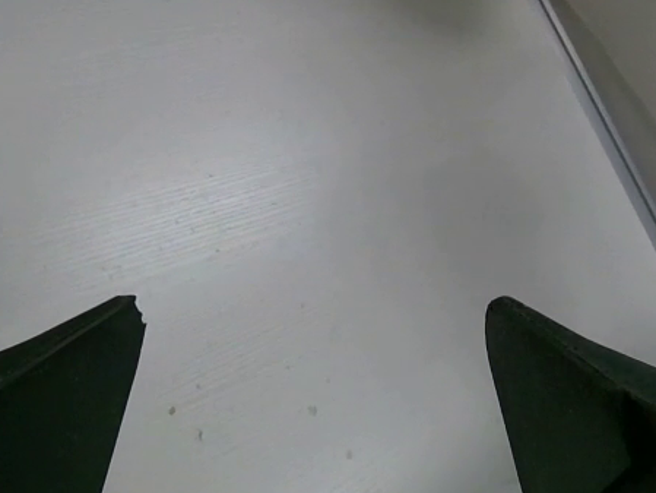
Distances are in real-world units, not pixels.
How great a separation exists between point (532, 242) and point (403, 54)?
23.5cm

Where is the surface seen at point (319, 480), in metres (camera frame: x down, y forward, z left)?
(0.179, 0.436, 0.007)

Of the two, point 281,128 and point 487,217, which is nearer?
point 281,128

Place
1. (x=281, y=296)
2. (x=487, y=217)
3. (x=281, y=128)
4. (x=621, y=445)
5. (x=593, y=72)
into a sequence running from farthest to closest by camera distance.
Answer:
(x=593, y=72) → (x=487, y=217) → (x=281, y=128) → (x=281, y=296) → (x=621, y=445)

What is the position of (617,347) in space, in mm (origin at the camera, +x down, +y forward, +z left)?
(106, 592, -303)

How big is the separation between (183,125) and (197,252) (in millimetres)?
110

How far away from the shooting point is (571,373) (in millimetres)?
95

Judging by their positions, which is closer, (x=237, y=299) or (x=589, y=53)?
(x=237, y=299)

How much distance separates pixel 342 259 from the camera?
1.630 feet

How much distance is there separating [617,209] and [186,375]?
51.6 cm

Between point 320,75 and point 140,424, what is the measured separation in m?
0.344

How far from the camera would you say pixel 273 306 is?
1.513ft

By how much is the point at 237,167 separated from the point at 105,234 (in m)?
0.120

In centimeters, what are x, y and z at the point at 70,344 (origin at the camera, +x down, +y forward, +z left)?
(1.9, 11.3, 5.1)

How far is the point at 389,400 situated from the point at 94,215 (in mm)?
276

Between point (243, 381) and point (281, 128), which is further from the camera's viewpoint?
point (281, 128)

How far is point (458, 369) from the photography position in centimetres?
51.1

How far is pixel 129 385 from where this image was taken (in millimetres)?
144

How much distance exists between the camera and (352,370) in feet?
1.547

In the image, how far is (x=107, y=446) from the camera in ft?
0.427

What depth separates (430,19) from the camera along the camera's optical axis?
24.49 inches

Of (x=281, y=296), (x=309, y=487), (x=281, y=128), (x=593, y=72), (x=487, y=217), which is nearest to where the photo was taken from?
(x=309, y=487)

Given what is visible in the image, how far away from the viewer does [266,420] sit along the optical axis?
1.422 ft
